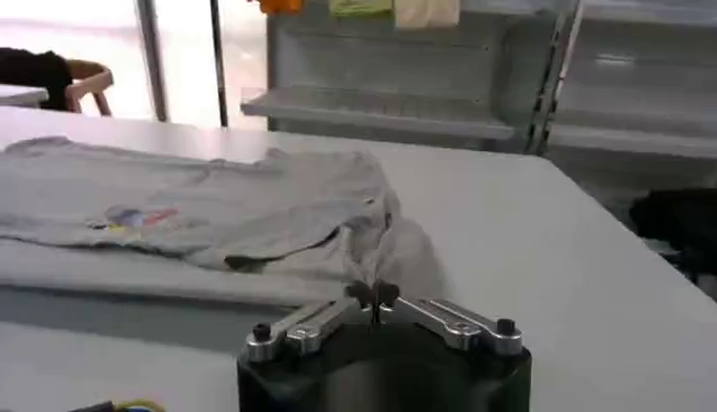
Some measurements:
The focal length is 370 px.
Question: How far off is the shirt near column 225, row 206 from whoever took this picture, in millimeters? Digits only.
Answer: 397

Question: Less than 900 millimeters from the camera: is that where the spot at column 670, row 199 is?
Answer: nope

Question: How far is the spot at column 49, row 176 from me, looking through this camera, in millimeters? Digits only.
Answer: 454

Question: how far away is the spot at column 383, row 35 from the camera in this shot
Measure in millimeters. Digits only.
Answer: 1435

